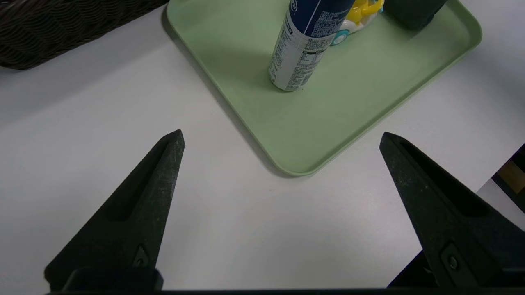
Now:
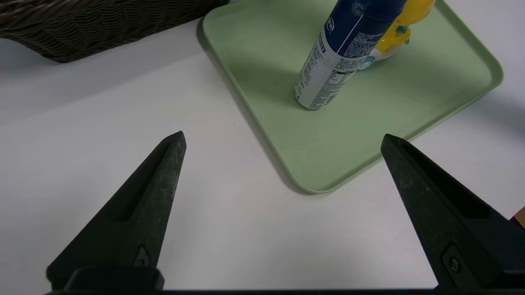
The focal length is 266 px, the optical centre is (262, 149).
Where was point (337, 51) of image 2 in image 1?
[304, 32]
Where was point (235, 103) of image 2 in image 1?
[210, 93]
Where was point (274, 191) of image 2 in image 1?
[257, 178]
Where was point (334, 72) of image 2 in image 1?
[304, 53]
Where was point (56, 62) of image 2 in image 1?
[17, 69]
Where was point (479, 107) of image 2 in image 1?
[458, 70]
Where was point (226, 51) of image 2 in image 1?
[195, 38]
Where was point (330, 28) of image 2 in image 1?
[294, 9]
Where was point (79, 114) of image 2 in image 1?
[50, 123]
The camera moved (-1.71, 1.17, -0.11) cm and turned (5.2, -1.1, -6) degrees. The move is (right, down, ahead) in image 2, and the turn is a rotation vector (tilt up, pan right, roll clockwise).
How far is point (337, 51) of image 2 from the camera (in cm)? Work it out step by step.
Match in image 1: (304, 32)
Lens distortion: small
Without the rotation = (304, 32) rotated by (-5.2, 1.1, 6) degrees = (318, 64)
Disparity in x = 318 − 337 = -19 px
Pixels from centre = 318 − 262 = 56 px
Depth = (focal length × move right − pixels from centre × move ahead) ÷ disparity = (266 × (-1.71) − 56 × (-0.11)) ÷ (-19) = (-454.86 − (-6.16)) ÷ (-19) = -448.7 ÷ (-19) = 23.6 cm
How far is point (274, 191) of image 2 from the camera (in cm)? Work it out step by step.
Match in image 1: (257, 178)
Lens distortion: small
Without the rotation = (257, 178) rotated by (-5.2, 1.1, 6) degrees = (258, 202)
Disparity in x = 258 − 274 = -16 px
Pixels from centre = 258 − 262 = -4 px
Depth = (focal length × move right − pixels from centre × move ahead) ÷ disparity = (266 × (-1.71) − (-4) × (-0.11)) ÷ (-16) = (-454.86 − 0.44) ÷ (-16) = -455.3 ÷ (-16) = 28.5 cm
